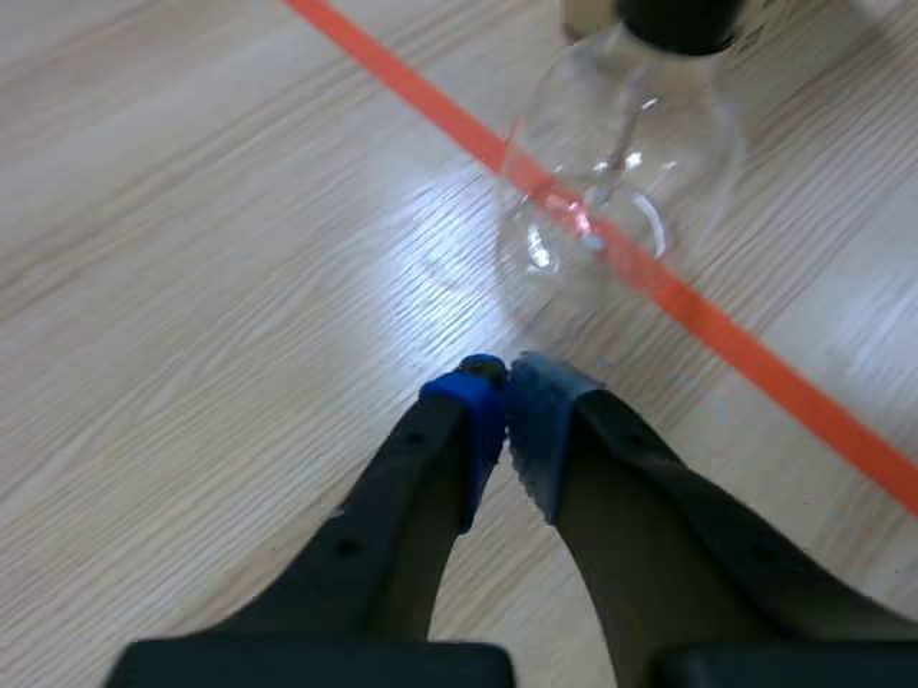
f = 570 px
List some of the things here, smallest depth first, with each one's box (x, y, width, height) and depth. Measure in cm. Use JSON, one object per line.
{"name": "clear glass bottle", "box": [496, 0, 247, 310], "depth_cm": 20.4}
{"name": "beige object", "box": [0, 0, 918, 688], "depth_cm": 26.8}

